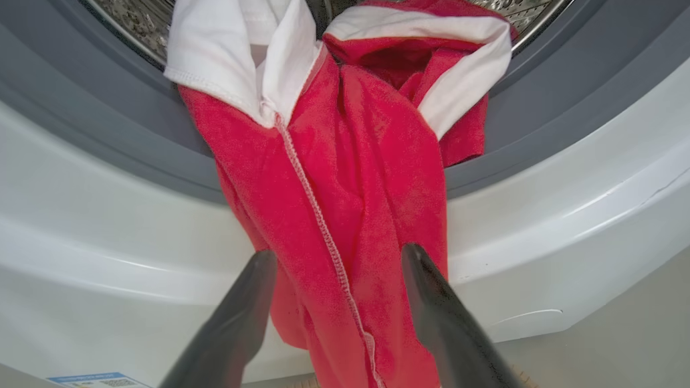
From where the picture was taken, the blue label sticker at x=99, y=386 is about 28.3 cm away.
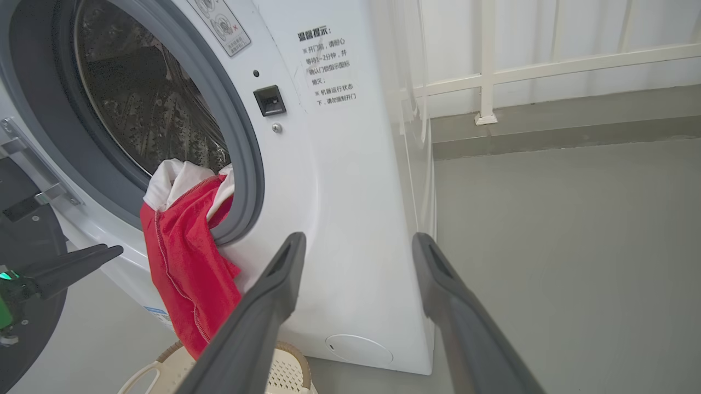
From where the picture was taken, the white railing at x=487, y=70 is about 76.3 cm away.
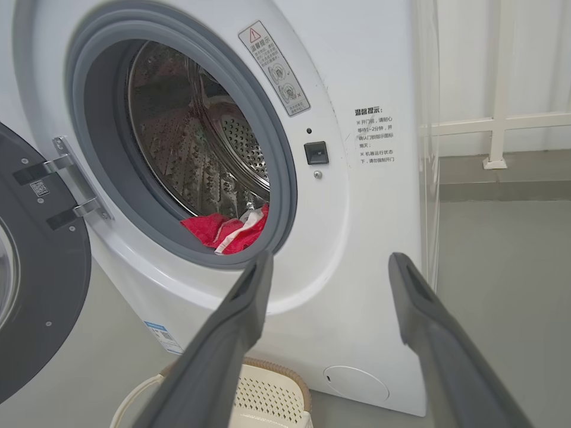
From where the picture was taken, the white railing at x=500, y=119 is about 74.8 cm away.
